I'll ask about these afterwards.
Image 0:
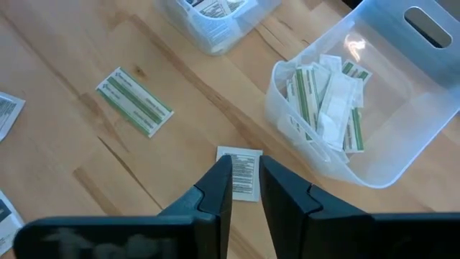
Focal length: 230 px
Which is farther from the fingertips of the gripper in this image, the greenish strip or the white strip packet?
The greenish strip.
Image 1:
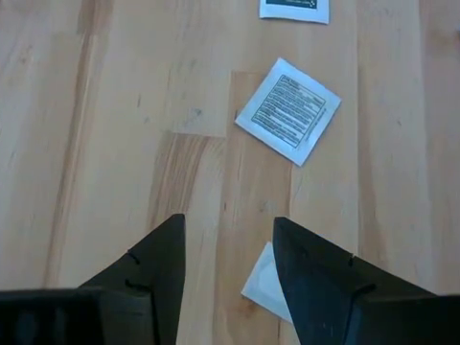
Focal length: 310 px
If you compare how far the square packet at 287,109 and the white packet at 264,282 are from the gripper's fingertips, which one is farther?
The square packet.
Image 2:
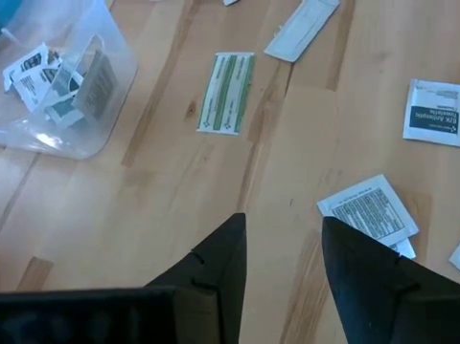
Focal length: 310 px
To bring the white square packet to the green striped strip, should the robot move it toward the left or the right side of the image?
Left.
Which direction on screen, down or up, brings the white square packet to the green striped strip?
Up.
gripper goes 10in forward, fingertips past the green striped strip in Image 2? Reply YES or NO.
YES.
